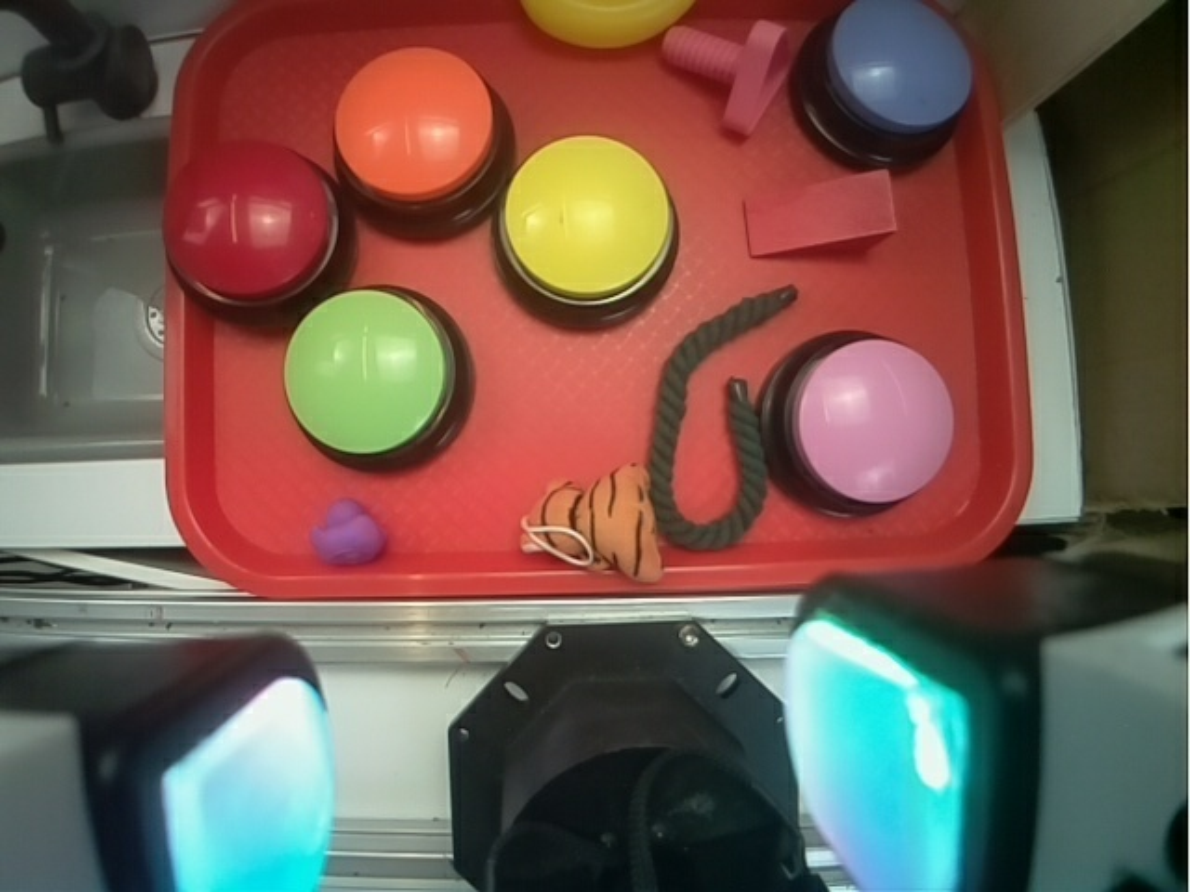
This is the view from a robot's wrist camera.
What's the grasp width for the wedge at <820, 216>?
It's about 1.1 inches across.
Roughly how long would you say the wedge at <820, 216> is?
It comes to about 2.6 inches.
